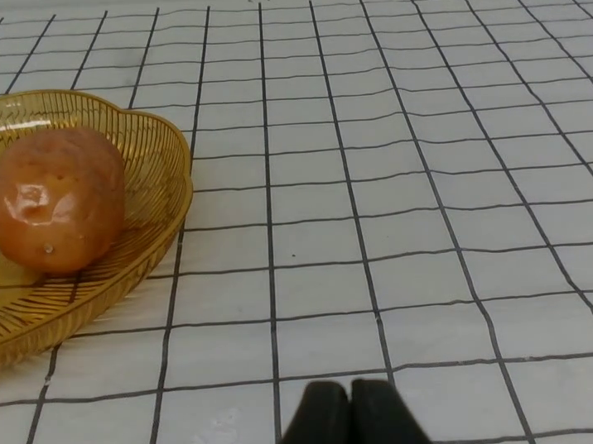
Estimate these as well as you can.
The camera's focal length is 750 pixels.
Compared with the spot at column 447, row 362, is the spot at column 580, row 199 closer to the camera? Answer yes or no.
no

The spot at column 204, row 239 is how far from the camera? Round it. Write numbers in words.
forty centimetres

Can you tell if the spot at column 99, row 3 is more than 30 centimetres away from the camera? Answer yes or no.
yes

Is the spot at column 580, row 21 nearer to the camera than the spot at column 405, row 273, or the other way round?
the spot at column 405, row 273

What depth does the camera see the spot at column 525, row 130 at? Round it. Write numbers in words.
forty-eight centimetres

